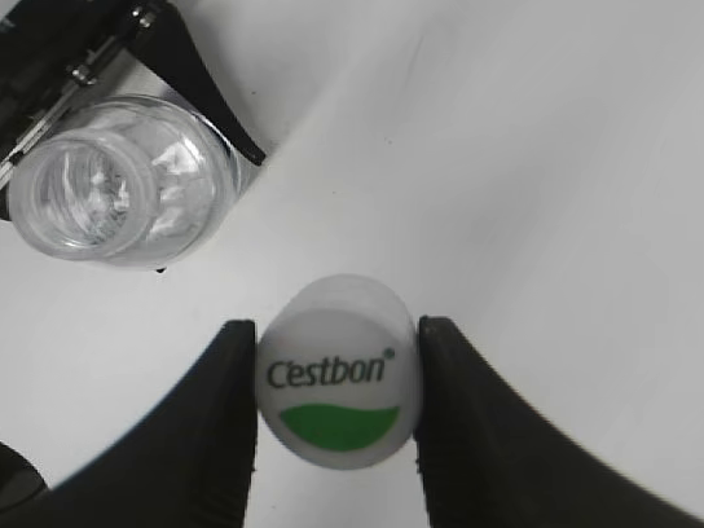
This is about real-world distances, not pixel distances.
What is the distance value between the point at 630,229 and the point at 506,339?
0.086 m

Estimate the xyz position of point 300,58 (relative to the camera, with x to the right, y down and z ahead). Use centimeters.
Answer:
(-2.4, -9.8, 30.1)

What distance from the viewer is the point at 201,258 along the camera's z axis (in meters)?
0.320

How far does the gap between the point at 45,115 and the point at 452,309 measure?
21.1 centimetres

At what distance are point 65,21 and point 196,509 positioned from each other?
206 millimetres

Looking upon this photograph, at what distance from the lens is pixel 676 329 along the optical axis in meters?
0.348

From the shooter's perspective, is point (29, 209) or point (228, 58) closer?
point (29, 209)

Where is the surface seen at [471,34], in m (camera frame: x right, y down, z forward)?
(0.058, -0.111, 0.303)

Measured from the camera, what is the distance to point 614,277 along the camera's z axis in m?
0.338

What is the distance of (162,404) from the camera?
0.292ft

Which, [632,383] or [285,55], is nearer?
[285,55]

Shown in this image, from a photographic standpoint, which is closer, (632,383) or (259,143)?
(259,143)

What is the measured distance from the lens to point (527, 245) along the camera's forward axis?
1.085ft

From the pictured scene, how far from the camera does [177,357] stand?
33.1 centimetres

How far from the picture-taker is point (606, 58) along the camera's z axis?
31.0 cm

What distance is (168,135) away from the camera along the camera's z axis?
0.621 ft
